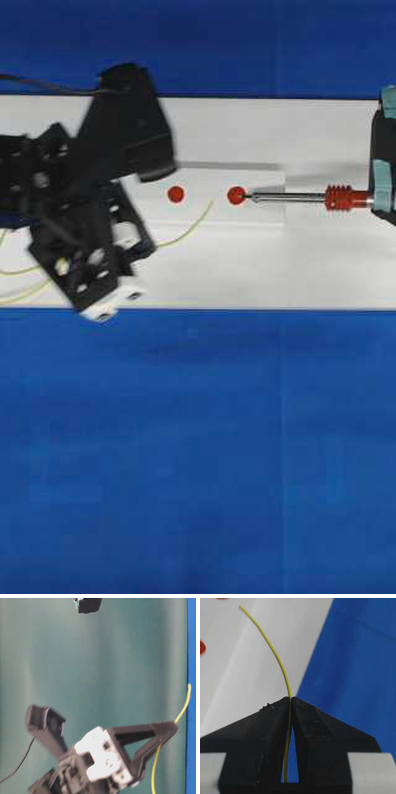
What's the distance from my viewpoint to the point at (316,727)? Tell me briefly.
The range from the camera to the point at (316,727) is 3.9 inches.
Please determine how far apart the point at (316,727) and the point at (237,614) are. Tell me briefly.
The estimated distance from the point at (237,614) to the point at (316,727) is 6.8 inches.
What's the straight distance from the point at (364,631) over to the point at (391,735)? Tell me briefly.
Measured point to point, the point at (364,631) and the point at (391,735) are 5.3 inches apart.
